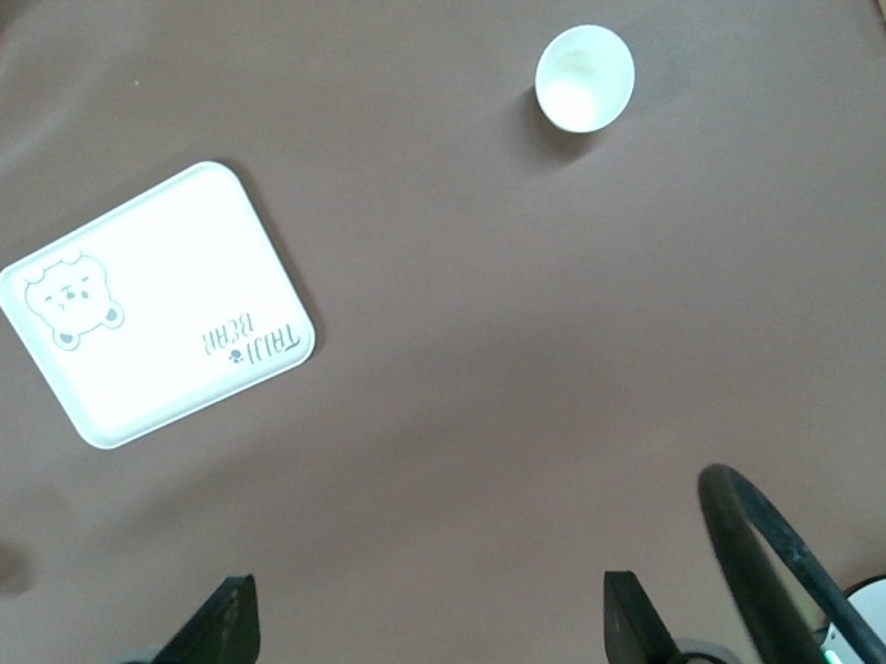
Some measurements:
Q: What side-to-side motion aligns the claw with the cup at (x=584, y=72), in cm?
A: Just about 10.6 cm to the right.
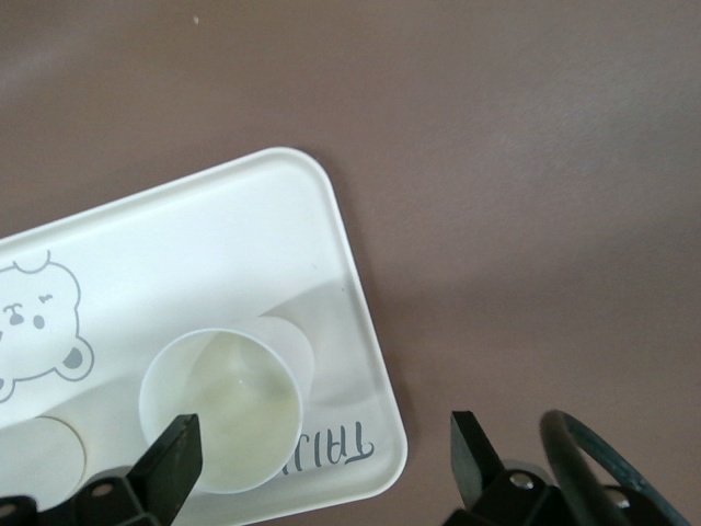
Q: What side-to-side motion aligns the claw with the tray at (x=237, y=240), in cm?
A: Just about 6.2 cm to the left.
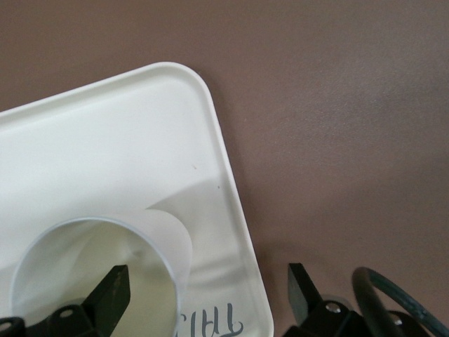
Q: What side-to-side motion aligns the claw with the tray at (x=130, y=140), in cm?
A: Just about 5.9 cm to the left.
